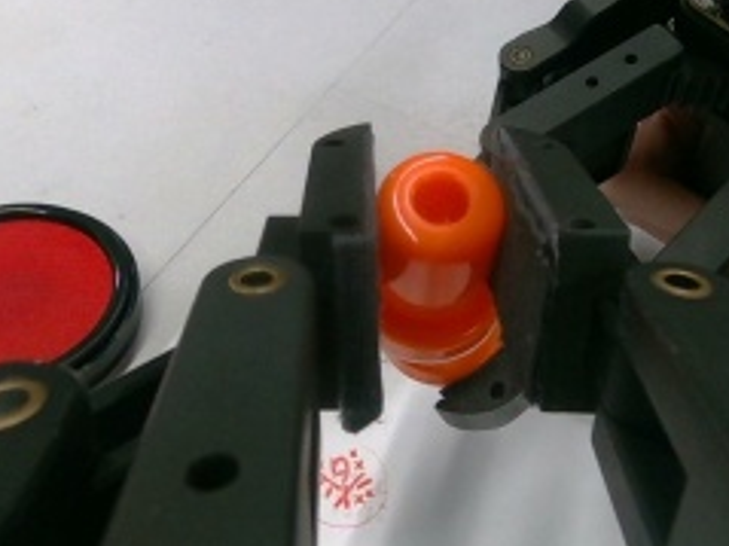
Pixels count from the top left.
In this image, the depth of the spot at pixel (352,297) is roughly 85 millimeters.
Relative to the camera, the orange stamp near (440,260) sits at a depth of 101 millimeters.
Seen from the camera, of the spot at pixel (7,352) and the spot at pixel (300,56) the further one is the spot at pixel (300,56).
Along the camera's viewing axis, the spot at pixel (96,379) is 182 millimeters out.
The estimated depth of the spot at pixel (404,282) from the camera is 105 millimeters.
